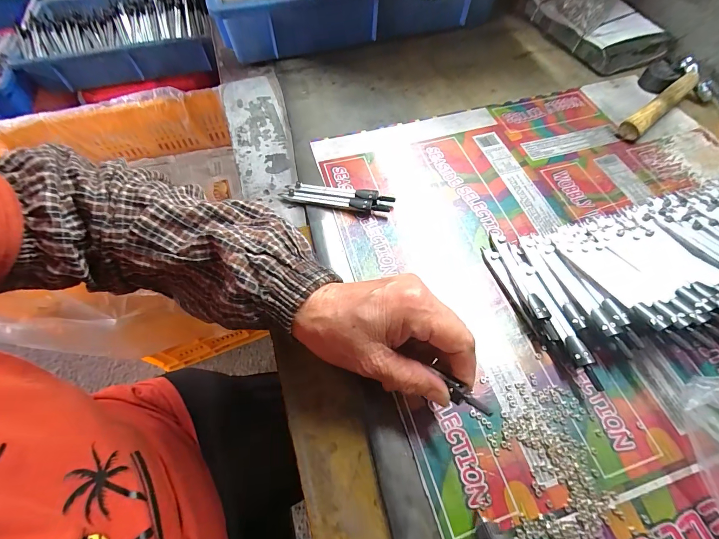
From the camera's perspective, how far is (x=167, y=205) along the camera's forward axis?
0.739 feet

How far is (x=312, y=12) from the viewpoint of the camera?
16.74 inches

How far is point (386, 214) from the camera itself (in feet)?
1.095

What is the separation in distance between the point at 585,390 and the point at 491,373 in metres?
0.071

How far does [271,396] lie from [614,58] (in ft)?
2.060

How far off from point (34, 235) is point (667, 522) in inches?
17.89

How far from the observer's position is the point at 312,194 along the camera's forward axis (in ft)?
1.108

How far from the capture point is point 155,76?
27.77 inches

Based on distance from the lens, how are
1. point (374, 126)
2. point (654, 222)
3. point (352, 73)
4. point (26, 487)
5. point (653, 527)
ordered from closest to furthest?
point (26, 487), point (653, 527), point (654, 222), point (374, 126), point (352, 73)

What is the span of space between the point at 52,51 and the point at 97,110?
0.224 m

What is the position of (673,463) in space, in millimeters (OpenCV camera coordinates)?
(217, 134, 223)

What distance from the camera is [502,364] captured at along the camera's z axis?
25.6cm

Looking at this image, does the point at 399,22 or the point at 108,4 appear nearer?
the point at 399,22

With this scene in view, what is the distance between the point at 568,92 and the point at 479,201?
0.769ft

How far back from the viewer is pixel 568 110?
408 millimetres

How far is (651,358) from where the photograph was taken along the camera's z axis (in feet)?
0.846

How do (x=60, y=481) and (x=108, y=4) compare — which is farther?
(x=108, y=4)

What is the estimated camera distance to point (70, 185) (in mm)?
230

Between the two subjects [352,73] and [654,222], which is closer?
[654,222]

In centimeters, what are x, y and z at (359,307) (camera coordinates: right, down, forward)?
(0.0, 2.2, 18.9)

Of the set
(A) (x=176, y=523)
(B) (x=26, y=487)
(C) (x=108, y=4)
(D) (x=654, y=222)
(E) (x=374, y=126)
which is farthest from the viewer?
(C) (x=108, y=4)

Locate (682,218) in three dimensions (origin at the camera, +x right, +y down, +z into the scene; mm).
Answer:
(298, -47, 297)

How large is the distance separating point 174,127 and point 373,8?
0.460 metres
